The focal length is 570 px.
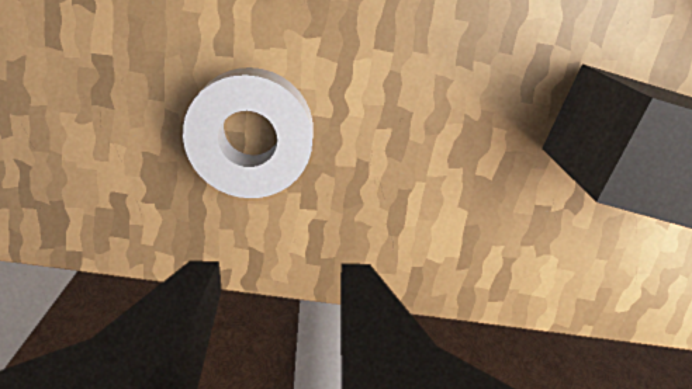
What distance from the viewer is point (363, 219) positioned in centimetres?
34.5

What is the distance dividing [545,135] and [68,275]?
1.367m

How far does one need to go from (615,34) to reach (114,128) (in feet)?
0.905

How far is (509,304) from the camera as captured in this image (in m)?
0.373

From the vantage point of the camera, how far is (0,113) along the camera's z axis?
31.0cm

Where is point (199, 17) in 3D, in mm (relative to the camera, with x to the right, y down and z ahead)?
(-77, -93, 293)

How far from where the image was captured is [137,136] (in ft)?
1.044

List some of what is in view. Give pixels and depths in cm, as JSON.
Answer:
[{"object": "block", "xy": [663, 155], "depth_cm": 25.6}]

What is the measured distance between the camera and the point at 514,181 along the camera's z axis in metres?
0.337

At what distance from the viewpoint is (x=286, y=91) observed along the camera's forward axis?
29.1 centimetres

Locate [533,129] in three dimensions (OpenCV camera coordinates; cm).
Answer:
(10.5, -3.6, 32.4)

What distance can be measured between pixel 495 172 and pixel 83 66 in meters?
0.238

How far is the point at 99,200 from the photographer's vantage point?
0.334 meters

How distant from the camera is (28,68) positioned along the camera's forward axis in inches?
11.81
